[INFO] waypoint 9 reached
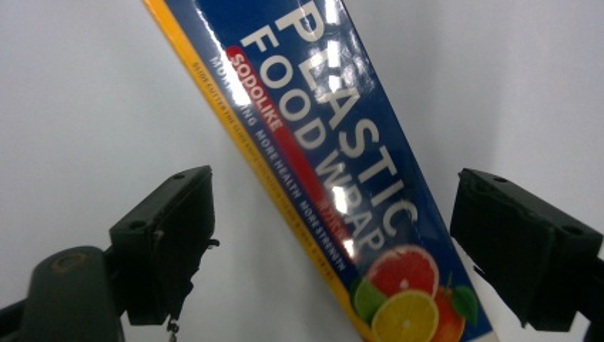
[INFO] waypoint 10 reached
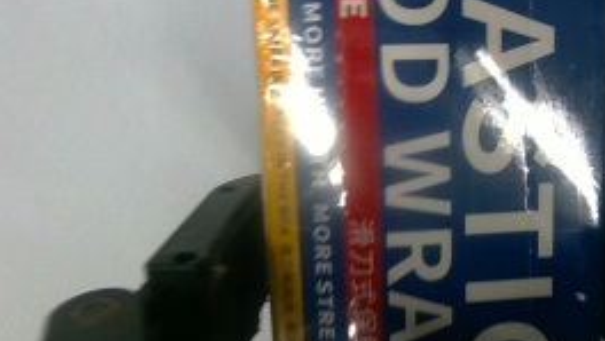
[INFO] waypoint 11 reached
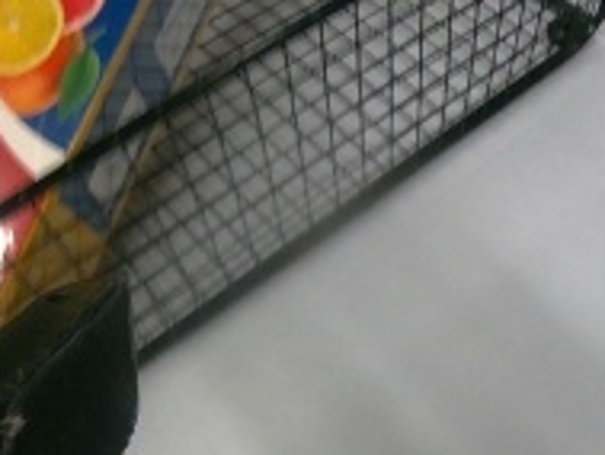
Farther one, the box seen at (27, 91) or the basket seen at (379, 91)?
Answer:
the basket
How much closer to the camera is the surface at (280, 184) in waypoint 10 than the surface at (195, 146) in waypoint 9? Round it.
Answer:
0.08 metres
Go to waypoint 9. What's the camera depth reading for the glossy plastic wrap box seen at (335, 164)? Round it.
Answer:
0.10 metres
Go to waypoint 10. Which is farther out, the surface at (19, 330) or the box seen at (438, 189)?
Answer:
the surface at (19, 330)
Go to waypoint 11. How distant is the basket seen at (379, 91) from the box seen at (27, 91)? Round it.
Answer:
0.15 metres
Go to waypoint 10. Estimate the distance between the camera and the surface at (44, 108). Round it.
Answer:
0.13 metres
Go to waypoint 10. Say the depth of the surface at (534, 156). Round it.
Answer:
0.07 metres
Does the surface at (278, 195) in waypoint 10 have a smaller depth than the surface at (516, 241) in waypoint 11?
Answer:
yep
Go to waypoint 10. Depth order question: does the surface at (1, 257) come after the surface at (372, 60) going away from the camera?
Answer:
yep
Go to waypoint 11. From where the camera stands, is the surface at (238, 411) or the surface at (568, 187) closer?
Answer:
the surface at (238, 411)
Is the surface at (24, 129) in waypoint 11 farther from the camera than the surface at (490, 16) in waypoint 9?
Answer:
yep
